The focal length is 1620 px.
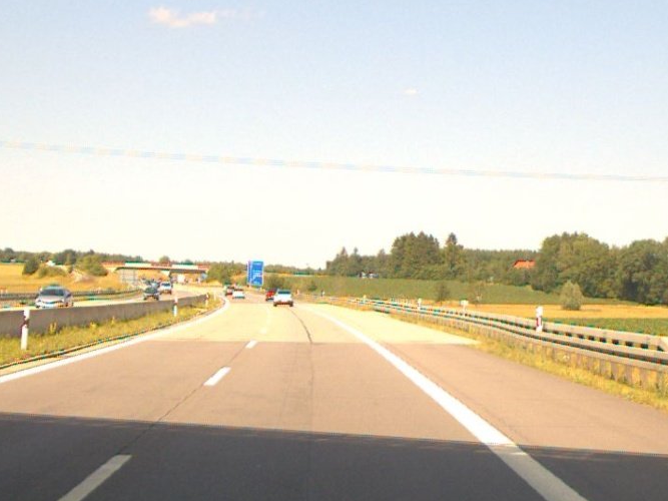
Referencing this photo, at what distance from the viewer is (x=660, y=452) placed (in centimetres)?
1592

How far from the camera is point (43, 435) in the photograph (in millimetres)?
17526

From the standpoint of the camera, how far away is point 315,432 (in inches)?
707

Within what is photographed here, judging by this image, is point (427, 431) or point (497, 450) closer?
point (497, 450)

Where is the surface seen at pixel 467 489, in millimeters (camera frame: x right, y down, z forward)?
(1052, 1800, 12747)

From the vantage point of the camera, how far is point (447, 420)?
19745mm

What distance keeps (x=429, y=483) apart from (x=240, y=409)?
8.48 metres

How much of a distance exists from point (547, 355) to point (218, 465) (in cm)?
2438

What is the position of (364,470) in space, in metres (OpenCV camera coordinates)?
(0.26, 1.84, 14.15)

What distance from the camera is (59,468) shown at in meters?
14.3

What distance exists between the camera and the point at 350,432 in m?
17.9

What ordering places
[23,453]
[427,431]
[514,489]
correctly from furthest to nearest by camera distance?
1. [427,431]
2. [23,453]
3. [514,489]

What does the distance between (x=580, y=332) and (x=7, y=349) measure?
512 inches

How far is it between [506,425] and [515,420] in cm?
77

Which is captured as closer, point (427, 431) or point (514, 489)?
point (514, 489)

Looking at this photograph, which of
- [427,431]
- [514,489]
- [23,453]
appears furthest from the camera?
[427,431]

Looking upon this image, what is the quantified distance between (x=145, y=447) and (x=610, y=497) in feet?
18.2

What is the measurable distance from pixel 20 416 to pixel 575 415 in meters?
7.00

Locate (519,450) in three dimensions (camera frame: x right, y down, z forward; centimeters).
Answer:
(186, 190, 1610)

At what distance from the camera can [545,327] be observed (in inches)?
1552

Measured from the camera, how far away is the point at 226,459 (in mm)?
15030

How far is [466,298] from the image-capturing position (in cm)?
7562
